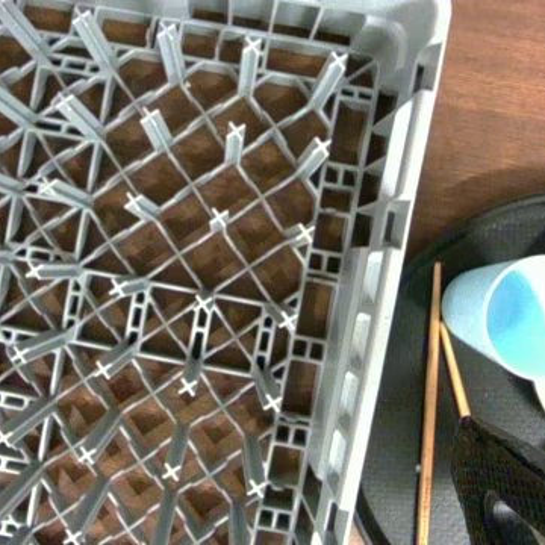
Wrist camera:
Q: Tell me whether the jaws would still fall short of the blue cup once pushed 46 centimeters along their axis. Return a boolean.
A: false
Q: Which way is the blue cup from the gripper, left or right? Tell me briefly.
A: Right, judging by the image.
